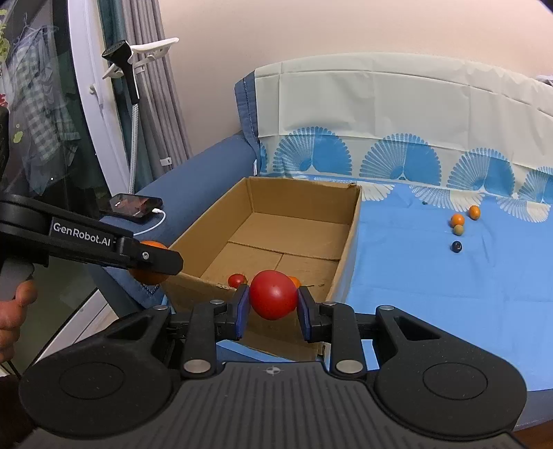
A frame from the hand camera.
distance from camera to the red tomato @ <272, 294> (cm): 12.7
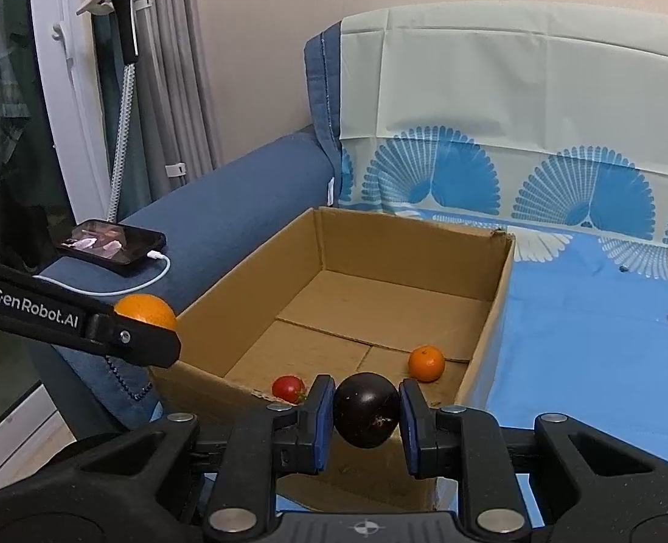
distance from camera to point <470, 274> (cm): 56.5
